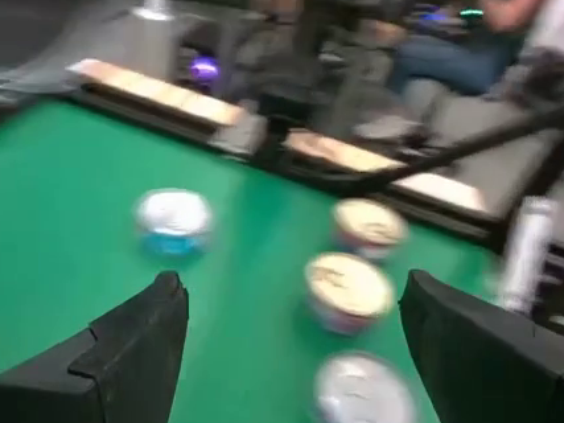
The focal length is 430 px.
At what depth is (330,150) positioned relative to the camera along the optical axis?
76.1 centimetres

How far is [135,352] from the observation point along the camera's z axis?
0.068m

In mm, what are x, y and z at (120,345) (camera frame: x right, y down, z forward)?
(-25, 21, 65)

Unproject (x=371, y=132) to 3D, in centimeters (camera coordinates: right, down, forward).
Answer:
(51.5, -45.5, 252.8)

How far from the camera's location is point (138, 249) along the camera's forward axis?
47.3cm

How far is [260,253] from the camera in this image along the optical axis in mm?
524

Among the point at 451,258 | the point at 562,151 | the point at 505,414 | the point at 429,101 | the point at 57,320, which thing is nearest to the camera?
the point at 505,414

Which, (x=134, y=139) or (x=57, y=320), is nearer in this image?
(x=57, y=320)

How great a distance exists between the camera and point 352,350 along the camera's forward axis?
0.445 metres

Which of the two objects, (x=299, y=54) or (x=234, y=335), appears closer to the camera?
(x=234, y=335)

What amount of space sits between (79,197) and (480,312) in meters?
0.520

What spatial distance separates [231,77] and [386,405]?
2.098m

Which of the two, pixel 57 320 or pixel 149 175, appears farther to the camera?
pixel 149 175

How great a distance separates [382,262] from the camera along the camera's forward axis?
55.8 centimetres

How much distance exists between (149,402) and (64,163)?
1.832 ft

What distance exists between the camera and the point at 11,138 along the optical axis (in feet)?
1.864

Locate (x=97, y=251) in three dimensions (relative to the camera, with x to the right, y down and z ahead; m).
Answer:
(-0.202, 0.044, 0.453)

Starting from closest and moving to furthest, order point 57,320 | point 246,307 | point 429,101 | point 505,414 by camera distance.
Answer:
point 505,414
point 57,320
point 246,307
point 429,101

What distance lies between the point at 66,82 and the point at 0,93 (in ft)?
0.406

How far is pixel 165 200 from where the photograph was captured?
49.2 cm

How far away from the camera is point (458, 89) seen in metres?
2.184

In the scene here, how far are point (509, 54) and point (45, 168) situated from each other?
2.168 meters

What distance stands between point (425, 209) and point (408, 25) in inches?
68.92
